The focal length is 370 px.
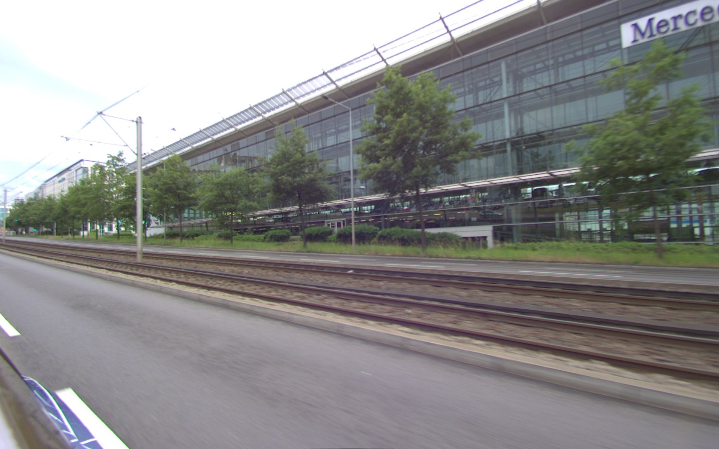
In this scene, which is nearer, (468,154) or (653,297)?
(653,297)

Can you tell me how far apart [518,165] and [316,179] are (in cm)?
1947

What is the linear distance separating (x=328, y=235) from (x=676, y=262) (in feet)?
94.9

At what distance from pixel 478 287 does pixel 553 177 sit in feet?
89.2

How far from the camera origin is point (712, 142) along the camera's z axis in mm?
15822

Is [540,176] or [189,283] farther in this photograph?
[540,176]

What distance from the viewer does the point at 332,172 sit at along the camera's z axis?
112ft

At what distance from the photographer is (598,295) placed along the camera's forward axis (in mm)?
7174

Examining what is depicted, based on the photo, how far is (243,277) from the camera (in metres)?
12.5

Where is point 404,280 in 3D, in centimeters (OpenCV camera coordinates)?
(135, 150, 1005)

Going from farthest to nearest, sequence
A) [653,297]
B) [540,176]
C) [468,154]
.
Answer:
[540,176]
[468,154]
[653,297]

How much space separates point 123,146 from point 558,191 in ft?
155

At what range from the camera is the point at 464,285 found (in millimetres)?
8902

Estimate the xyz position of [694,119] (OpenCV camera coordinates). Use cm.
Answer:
(1280, -378, 1402)

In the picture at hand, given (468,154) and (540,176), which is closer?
(468,154)

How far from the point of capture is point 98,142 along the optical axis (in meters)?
18.5

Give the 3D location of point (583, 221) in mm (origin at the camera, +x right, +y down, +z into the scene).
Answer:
(18535, -134, 30131)

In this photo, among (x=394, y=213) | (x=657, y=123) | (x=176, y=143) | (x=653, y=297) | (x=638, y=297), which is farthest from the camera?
(x=176, y=143)

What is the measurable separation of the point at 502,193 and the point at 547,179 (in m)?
20.4

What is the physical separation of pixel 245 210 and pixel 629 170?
32799mm

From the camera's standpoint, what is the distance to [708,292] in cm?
724

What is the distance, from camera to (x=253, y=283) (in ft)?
36.4

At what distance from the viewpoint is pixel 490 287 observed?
8504 millimetres
